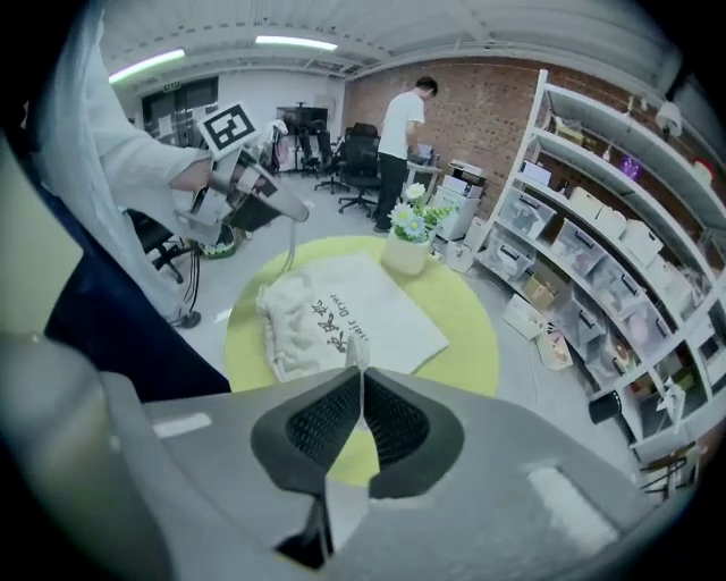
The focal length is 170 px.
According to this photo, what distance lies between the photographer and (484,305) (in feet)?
4.147

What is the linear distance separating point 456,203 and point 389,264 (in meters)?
1.793

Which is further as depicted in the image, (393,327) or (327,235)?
(327,235)

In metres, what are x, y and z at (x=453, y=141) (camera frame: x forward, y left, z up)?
(1.765, -1.222, 1.886)

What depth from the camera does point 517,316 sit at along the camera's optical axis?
3.546 feet

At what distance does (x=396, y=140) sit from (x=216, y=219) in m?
1.706

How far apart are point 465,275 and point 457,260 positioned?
19.4 centimetres

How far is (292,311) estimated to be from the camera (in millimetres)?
264

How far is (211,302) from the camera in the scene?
0.974 m

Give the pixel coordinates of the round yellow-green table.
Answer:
(459, 312)

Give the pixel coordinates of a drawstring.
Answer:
(359, 352)

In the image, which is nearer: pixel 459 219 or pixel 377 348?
pixel 377 348

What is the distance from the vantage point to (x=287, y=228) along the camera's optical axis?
1767 millimetres

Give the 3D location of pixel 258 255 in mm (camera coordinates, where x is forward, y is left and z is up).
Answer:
(1382, 924, 227)

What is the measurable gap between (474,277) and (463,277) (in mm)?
158

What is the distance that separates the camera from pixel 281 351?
21.0 cm

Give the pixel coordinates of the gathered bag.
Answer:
(328,323)

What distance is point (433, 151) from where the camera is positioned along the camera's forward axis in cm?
189.2

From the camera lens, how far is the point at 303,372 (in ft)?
0.646

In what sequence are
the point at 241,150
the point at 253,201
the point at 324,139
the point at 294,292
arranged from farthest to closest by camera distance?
the point at 324,139, the point at 294,292, the point at 253,201, the point at 241,150
